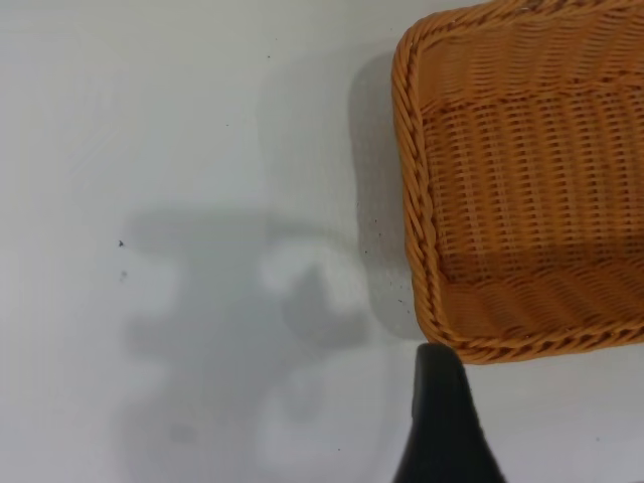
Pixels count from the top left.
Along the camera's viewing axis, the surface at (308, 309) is 42.5 cm out.
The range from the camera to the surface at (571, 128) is 43.6 cm.
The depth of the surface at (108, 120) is 40.9 cm.
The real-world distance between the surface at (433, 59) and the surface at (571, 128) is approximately 12.9 cm.
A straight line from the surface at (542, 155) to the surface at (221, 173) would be 22.2 cm long.
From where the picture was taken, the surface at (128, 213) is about 41.0 cm away.
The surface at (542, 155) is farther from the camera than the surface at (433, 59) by 6.2 cm.
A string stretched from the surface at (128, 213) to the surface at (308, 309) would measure 13.6 cm.
